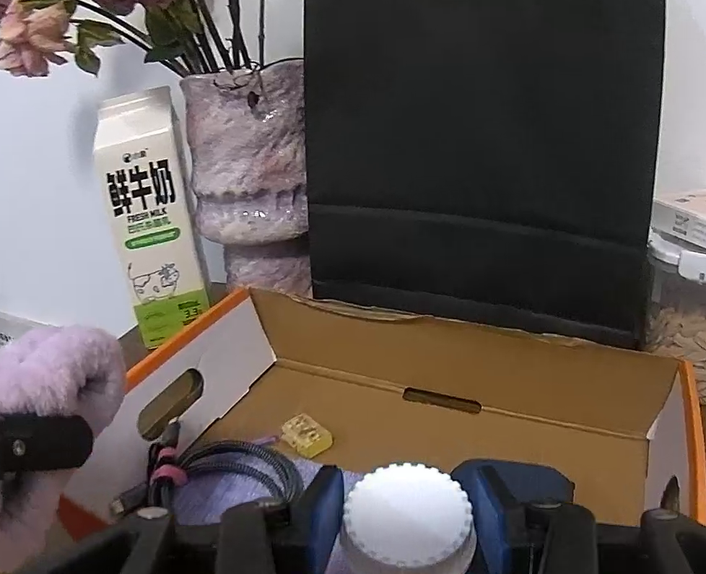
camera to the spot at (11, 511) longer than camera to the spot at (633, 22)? No.
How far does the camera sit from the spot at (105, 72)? 0.606 metres.
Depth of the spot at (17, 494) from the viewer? 0.132 metres.
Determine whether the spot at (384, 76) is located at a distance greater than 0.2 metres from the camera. Yes.
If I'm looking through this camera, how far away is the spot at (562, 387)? 0.332 metres.
